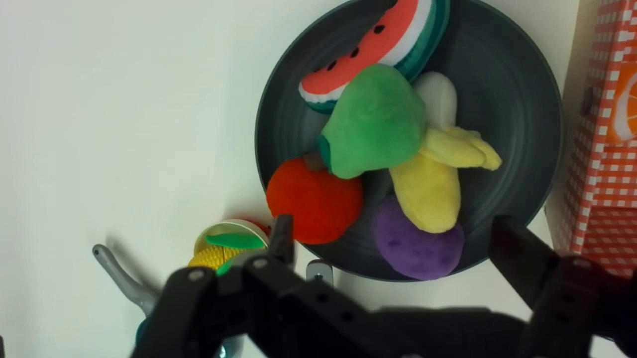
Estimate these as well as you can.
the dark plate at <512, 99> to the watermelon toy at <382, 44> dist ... 12.8 cm
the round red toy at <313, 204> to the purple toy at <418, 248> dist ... 9.2 cm
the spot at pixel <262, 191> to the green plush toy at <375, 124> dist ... 18.9 cm
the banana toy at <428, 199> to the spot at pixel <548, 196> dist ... 11.8 cm
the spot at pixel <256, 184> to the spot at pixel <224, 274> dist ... 26.2 cm
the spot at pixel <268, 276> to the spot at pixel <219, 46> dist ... 28.4 cm
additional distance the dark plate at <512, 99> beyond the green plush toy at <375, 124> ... 8.1 cm
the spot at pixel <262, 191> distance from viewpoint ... 37.8 cm
